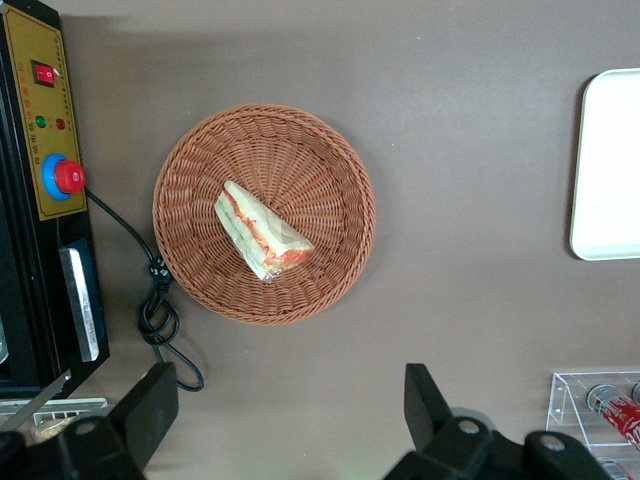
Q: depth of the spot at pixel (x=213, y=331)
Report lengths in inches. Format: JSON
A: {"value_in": 23.7}
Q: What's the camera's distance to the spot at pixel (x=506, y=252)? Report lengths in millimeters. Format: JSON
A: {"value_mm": 581}
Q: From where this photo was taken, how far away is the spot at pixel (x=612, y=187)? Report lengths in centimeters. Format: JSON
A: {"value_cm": 55.6}
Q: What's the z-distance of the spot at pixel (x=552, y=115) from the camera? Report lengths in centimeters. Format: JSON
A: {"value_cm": 53.8}
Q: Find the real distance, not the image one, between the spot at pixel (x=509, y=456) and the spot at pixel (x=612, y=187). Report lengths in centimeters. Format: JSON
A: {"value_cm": 60.4}
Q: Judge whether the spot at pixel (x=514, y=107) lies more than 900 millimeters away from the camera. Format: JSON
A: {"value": false}
